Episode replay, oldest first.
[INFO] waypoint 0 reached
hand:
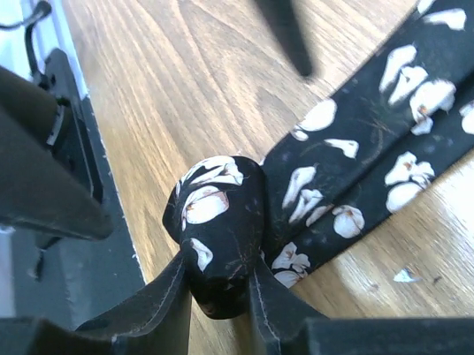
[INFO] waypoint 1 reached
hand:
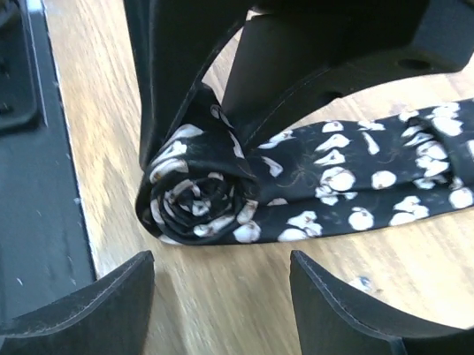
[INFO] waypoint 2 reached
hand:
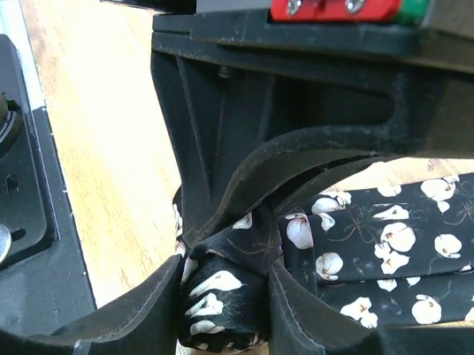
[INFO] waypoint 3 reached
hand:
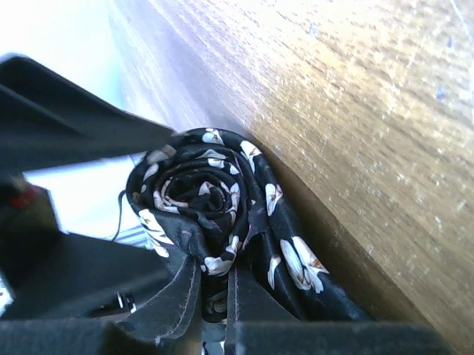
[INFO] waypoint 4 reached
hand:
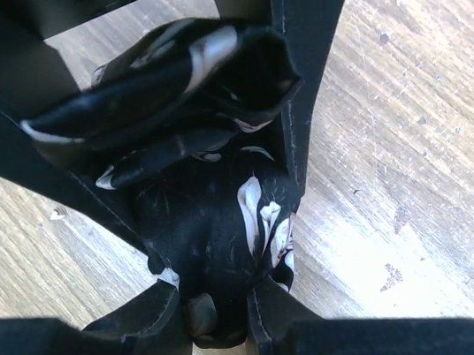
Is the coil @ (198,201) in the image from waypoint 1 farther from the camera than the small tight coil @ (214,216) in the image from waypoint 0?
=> Yes
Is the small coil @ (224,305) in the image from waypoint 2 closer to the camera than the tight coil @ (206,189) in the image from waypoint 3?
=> Yes
